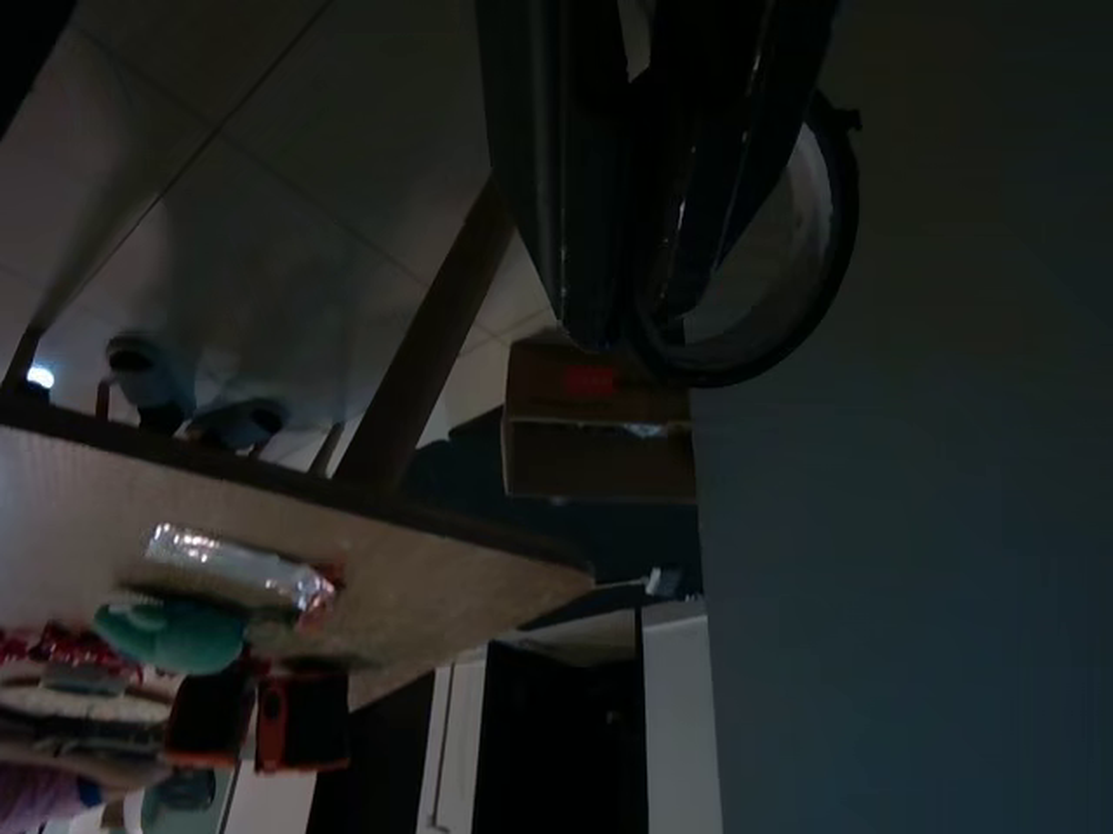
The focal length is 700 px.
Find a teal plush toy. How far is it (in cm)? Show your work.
Position in the image: (192, 638)
Endpoints: (164, 669), (171, 602)
Span in the image = sqrt((171 - 164)^2 + (669 - 602)^2) = 67 px
Actual span ≈ 4.7 cm
Depth = focal length * actual span / span in the image = 700 * 4.7 / 67 = 49.1 cm
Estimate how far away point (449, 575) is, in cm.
46.7
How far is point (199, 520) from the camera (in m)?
0.38
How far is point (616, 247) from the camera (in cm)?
7.7
